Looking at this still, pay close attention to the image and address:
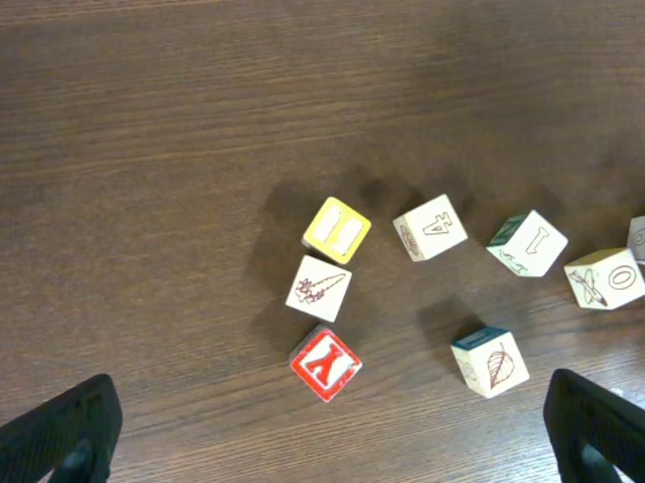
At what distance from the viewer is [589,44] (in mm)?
313

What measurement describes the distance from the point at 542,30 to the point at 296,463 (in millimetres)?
343

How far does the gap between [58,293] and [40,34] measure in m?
0.166

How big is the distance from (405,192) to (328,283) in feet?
0.286

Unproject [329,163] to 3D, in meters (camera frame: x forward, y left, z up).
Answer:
(0.288, -0.005, 0.052)

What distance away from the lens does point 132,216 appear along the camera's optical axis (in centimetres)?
27.5

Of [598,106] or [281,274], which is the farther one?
[598,106]

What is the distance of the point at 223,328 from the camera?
272 mm

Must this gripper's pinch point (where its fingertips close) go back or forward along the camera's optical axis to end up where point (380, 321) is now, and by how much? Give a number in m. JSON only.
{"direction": "forward", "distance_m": 0.185}

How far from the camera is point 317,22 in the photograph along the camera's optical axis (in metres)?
0.297

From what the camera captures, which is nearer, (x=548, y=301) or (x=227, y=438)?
(x=227, y=438)

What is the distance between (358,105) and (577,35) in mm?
175

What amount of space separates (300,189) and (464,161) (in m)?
0.114

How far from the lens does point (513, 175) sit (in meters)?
0.297

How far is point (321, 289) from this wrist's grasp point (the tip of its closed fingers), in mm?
153

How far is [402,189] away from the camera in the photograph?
0.290 meters

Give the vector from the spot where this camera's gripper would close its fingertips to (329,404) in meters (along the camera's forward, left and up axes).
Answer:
(0.177, -0.003, -0.068)

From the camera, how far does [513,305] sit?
0.288 meters

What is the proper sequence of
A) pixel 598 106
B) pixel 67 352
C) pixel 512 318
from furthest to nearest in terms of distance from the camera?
1. pixel 598 106
2. pixel 512 318
3. pixel 67 352

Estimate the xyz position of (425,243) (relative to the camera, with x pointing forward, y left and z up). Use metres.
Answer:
(0.256, -0.061, -0.001)

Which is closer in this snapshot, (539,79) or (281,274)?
(281,274)

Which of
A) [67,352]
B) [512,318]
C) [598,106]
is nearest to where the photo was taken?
[67,352]

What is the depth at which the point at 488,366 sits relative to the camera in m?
0.252

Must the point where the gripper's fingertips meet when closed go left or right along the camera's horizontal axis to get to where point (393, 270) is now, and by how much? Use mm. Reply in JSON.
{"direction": "right", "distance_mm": 44}

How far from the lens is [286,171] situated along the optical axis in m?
0.285

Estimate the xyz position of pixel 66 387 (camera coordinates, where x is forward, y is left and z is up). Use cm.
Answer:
(26.2, 15.2, -8.7)

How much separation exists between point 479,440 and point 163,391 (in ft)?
0.662
